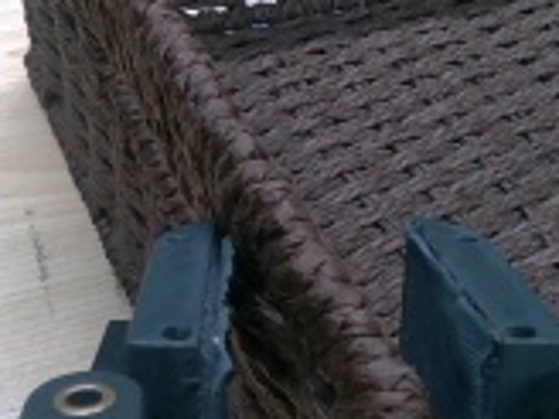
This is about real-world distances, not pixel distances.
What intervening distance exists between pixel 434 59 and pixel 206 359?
0.741 feet

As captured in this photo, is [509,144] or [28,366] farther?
[509,144]

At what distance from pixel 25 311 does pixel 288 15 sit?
146 millimetres

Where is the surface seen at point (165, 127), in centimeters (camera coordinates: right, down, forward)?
(-1.9, -1.4, 12.3)

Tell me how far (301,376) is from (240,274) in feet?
0.06

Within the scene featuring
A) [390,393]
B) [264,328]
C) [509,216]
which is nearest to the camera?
[390,393]

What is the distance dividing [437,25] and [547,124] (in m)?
0.06

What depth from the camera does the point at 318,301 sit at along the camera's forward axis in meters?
0.08

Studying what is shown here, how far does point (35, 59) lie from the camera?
0.25 metres

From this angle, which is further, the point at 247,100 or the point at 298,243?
the point at 247,100

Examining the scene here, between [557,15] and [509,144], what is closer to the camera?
[509,144]

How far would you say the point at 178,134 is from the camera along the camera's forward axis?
115 millimetres

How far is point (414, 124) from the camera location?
0.841ft

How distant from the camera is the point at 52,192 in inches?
9.67

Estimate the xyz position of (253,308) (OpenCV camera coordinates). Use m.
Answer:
(-0.004, 0.013, 0.099)

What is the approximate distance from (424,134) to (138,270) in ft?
0.37

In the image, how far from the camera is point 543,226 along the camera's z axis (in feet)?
0.77

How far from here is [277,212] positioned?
9.1 cm

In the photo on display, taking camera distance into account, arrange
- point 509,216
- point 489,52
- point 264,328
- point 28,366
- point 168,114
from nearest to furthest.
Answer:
point 264,328, point 168,114, point 28,366, point 509,216, point 489,52

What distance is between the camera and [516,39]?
11.54 inches

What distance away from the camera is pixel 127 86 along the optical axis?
5.98 inches

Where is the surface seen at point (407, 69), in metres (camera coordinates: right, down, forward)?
(0.046, -0.051, 0.274)
